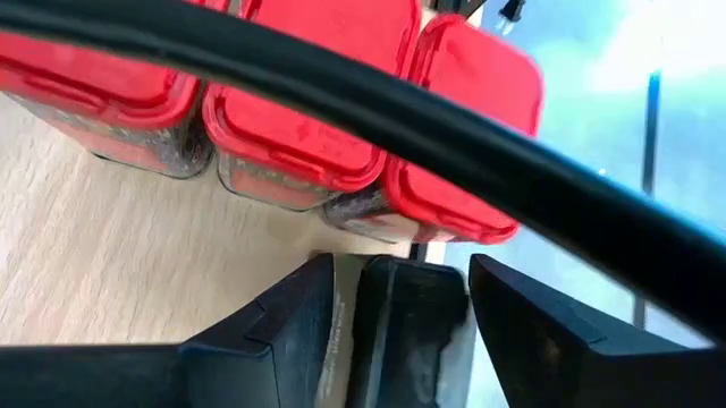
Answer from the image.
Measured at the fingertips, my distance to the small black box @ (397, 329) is 0.02 m.
